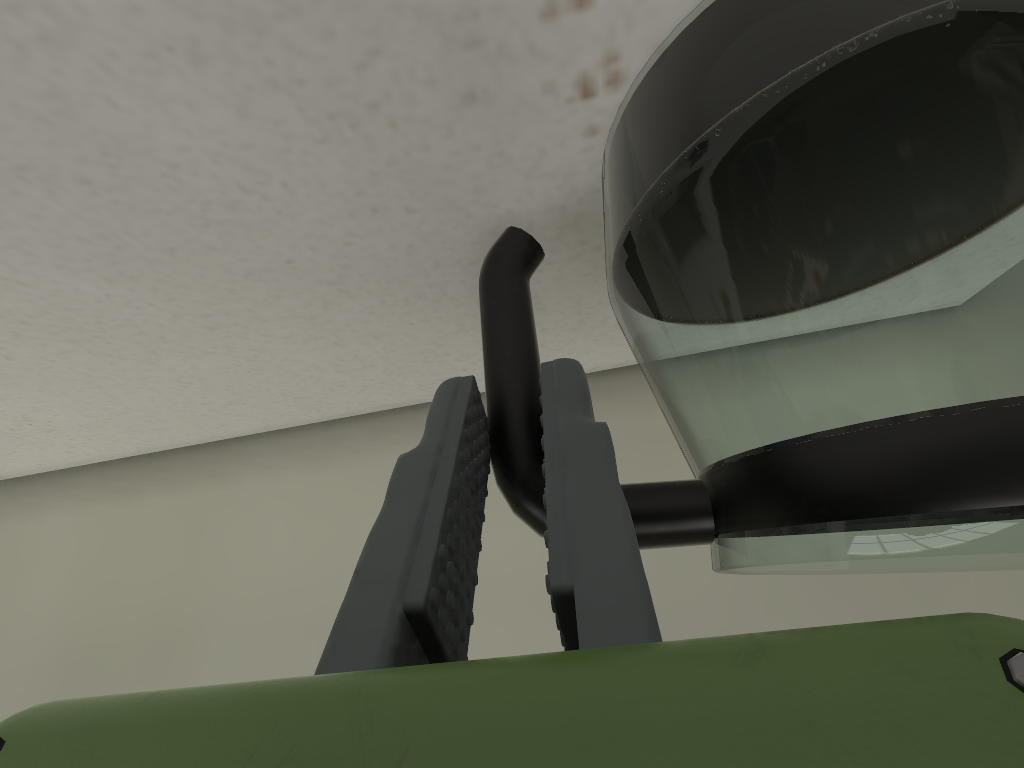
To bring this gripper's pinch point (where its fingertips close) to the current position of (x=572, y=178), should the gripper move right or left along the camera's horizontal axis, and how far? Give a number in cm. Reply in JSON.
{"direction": "right", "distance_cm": 2.0}

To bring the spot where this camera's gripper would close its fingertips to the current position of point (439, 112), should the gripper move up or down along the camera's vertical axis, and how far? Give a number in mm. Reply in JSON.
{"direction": "up", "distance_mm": 76}

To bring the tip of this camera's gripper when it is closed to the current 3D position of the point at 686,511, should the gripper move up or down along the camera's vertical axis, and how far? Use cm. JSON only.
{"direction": "down", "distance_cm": 3.3}

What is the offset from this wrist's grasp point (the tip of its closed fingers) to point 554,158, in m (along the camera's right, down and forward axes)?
(0.013, -0.073, 0.014)

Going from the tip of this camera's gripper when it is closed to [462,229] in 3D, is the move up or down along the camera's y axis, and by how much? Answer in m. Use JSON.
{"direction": "up", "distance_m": 0.058}

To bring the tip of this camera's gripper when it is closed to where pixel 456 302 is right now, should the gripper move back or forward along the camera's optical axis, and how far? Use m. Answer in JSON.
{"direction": "forward", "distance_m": 0.088}

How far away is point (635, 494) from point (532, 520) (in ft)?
0.087

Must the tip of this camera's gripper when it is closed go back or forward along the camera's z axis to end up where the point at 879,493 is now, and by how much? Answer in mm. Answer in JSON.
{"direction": "back", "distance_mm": 67}

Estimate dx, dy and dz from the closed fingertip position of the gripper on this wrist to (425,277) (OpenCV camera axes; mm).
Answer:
(-40, -45, 66)

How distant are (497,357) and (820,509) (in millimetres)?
83

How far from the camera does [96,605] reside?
0.347 m

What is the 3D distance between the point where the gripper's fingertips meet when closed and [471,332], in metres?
0.123

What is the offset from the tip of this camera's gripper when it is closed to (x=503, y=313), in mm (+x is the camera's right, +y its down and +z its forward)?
(-4, -18, -7)

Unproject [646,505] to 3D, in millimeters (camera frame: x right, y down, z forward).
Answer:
(33, 29, 116)

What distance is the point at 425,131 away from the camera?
0.474 ft

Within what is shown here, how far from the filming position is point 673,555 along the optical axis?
29.0 centimetres

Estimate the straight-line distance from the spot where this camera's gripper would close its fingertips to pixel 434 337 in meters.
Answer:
0.128

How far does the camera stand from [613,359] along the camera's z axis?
32.2 centimetres

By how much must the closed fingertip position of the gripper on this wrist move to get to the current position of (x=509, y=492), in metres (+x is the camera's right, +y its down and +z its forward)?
(-0.002, 0.031, -0.022)
